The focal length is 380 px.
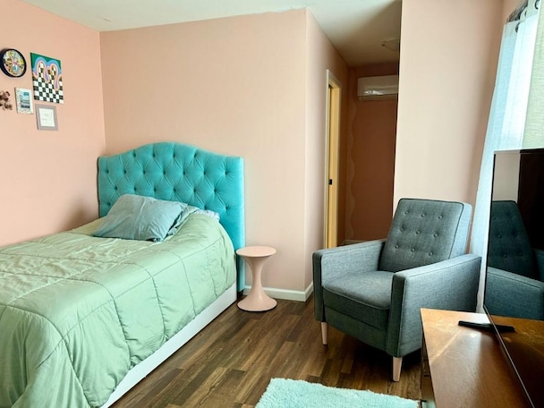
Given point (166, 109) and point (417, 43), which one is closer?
point (417, 43)

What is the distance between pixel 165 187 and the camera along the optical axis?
3.33 m

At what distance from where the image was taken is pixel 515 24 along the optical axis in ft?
7.05

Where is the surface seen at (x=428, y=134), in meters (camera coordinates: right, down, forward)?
(1.13, -0.50, 2.77)

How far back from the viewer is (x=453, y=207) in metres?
2.44

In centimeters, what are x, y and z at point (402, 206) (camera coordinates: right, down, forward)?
(92, 2, 269)

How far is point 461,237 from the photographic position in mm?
2408

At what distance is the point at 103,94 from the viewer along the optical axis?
3.55 meters

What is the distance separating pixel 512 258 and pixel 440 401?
1.56ft

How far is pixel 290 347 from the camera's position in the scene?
2462 mm

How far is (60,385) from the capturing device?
4.89 feet

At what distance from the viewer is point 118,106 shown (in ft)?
11.6

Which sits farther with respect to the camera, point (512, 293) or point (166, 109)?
point (166, 109)

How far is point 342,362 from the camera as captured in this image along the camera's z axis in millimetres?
2279

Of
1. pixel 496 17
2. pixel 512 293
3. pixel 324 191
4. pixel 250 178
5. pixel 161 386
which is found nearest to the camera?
pixel 512 293

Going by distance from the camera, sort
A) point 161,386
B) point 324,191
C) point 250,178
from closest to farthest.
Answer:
point 161,386, point 250,178, point 324,191

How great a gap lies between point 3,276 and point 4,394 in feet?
2.07

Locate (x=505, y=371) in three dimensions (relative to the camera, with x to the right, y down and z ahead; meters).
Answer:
(0.73, 0.52, 1.19)

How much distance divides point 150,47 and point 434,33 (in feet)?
7.56

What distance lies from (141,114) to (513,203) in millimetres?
3096

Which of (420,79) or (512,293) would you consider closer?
(512,293)

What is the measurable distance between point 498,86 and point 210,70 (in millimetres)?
2134

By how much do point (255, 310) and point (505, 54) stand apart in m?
2.42
